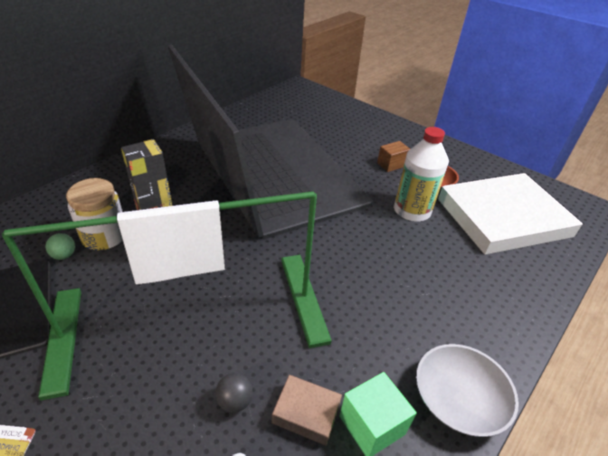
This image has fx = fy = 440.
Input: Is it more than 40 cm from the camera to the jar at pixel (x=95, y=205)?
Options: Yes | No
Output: Yes
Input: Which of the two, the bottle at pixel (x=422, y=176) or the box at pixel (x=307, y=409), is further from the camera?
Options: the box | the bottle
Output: the bottle
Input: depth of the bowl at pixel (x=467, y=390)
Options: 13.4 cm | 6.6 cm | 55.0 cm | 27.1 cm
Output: 55.0 cm
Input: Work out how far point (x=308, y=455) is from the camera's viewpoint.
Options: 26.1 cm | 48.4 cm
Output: 48.4 cm
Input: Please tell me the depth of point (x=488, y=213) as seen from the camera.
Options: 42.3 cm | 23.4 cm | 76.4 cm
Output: 76.4 cm
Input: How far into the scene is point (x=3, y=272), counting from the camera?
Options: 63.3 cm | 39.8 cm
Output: 63.3 cm
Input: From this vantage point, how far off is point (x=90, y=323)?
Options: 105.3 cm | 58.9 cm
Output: 58.9 cm
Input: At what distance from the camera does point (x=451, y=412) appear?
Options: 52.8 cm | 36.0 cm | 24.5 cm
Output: 52.8 cm
